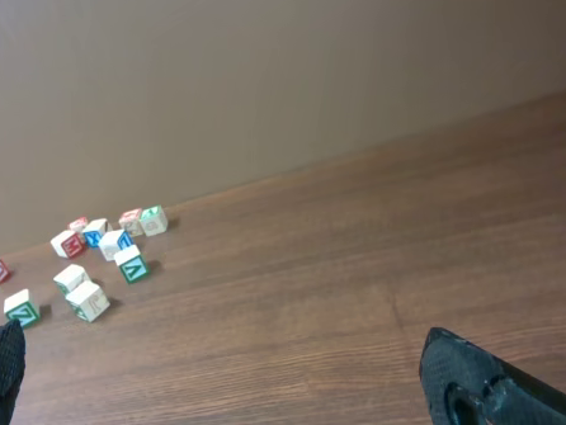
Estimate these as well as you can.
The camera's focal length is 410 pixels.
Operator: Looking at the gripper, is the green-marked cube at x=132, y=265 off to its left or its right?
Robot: It's left for the green-marked cube at x=132, y=265.
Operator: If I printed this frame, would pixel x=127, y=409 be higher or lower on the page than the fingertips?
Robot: In the frame, pixel x=127, y=409 appears lower than the fingertips.
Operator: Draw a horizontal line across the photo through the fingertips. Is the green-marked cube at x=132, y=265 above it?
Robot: Yes.
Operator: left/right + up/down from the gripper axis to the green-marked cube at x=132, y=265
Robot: The gripper should go 4.4 in left and 8.5 in down.
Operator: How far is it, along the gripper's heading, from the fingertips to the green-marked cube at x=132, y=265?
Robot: That'd be 13.7 in.
